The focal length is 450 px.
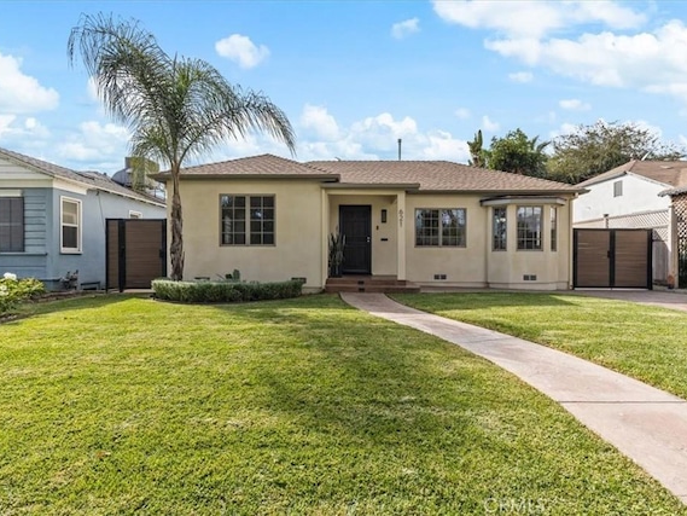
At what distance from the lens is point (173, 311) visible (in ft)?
28.3

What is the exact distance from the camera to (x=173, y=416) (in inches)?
130

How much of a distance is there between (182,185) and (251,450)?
1088 centimetres

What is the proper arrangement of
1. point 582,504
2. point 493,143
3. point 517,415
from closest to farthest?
point 582,504 → point 517,415 → point 493,143

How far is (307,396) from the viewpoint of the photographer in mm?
3658

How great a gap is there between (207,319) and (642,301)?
1001 cm

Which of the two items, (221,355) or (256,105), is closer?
(221,355)

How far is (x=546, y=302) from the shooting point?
9.86 m

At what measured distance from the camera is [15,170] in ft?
42.7

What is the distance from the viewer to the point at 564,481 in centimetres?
242

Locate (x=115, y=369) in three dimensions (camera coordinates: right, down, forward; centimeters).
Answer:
(-223, 109, 446)

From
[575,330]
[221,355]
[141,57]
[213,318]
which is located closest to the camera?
[221,355]

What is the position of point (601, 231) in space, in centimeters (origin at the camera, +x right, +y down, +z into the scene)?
(815, -84, 1395)

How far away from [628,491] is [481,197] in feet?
39.5

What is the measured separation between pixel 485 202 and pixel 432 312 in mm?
6063

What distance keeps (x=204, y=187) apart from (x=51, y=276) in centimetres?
528

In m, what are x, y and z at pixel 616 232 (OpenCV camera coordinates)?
(8.66, -0.81, 14.02)

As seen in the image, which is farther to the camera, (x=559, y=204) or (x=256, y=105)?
(x=559, y=204)

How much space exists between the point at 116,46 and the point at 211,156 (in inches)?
118

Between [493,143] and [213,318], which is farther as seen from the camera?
[493,143]

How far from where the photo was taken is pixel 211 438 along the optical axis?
294cm

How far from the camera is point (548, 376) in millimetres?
4316

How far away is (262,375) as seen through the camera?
420cm
